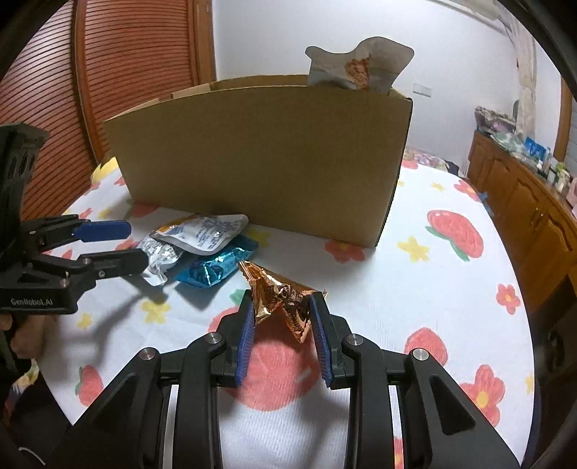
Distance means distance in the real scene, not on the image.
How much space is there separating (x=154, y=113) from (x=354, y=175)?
0.554ft

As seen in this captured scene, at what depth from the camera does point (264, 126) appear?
0.131 metres

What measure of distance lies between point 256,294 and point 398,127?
12.2 centimetres

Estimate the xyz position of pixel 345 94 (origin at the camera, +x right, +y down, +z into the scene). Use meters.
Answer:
(0.035, -0.080, 0.100)

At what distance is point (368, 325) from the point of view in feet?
0.422

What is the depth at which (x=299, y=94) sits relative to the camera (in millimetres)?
109

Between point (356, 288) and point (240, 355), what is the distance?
10.4 cm

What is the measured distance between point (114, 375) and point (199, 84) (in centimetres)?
137.3

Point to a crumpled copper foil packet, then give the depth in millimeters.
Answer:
(280, 293), 108 millimeters

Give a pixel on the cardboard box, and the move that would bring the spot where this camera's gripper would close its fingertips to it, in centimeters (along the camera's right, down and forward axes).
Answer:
(266, 155), offset (-1.3, -9.5, 1.8)

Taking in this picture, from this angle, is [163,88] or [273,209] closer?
[273,209]

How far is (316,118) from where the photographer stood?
11.7 cm

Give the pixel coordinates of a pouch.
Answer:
[207,233]

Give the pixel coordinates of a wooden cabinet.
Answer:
(533, 213)

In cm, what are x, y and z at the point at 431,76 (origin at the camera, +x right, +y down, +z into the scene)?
(122.6, -133.8, 114.2)

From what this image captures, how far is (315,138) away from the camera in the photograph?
0.419 ft

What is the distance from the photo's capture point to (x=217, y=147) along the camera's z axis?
0.154m

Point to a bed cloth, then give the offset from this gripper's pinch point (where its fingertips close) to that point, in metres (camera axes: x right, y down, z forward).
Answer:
(450, 289), offset (0.135, 0.004, 0.010)

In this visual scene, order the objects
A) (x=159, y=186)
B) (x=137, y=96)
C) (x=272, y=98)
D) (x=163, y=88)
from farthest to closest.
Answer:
(x=163, y=88) → (x=137, y=96) → (x=159, y=186) → (x=272, y=98)

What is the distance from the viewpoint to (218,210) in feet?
0.679

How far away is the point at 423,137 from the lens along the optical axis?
1.546m

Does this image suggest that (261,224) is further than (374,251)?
Yes
